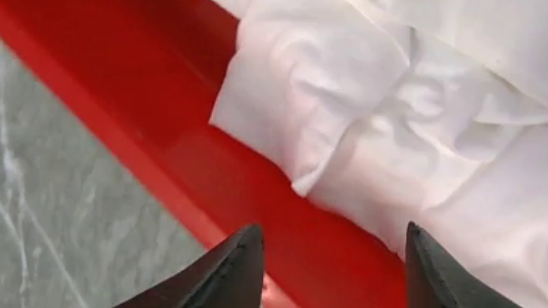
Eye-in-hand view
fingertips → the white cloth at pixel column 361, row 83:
100 millimetres
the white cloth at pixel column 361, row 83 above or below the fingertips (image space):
above
